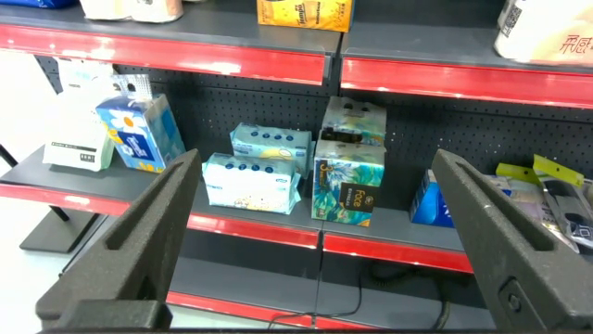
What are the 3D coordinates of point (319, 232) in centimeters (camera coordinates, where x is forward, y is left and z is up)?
(68.6, -5.3, -13.8)

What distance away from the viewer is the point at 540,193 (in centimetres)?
72.4

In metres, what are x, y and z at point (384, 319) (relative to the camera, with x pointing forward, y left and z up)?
(0.905, -0.267, -0.445)

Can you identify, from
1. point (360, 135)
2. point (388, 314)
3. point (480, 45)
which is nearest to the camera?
point (480, 45)

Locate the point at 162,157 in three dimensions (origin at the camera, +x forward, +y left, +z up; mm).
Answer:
(765, 337, 35)

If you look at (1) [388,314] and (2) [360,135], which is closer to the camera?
(2) [360,135]

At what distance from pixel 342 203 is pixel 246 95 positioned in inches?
16.14

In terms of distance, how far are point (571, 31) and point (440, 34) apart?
0.514ft

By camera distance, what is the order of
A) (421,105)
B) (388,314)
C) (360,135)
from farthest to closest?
(388,314)
(421,105)
(360,135)

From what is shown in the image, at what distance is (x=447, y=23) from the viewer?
50.4 cm

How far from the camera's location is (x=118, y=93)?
30.15 inches

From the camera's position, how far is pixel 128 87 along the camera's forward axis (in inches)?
29.07

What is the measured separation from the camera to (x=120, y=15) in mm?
484

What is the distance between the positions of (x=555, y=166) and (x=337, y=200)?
0.574m

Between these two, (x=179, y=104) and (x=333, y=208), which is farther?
(x=179, y=104)

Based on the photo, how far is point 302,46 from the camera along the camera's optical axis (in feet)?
1.379

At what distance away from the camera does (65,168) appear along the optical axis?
2.745 ft

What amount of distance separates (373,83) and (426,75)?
68 millimetres

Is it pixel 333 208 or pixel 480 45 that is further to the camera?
pixel 333 208

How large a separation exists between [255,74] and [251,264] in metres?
0.741

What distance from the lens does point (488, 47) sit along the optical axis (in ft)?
1.398

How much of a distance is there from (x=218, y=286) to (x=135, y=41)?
755mm

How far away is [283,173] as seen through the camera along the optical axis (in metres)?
0.675
